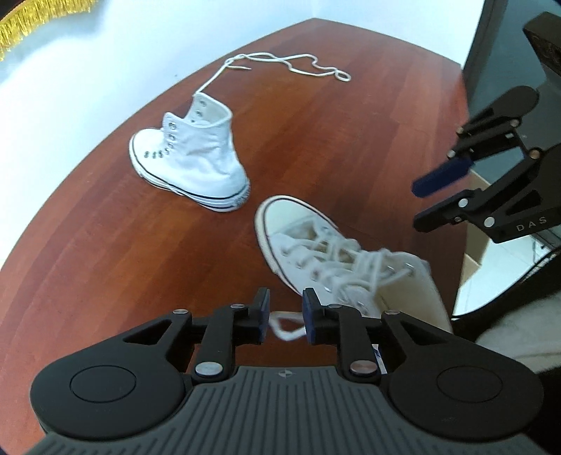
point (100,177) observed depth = 38 centimetres.
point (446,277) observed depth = 30 centimetres.
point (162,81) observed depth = 51 centimetres.
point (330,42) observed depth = 70 centimetres.
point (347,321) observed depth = 9 centimetres.
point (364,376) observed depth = 6 centimetres.
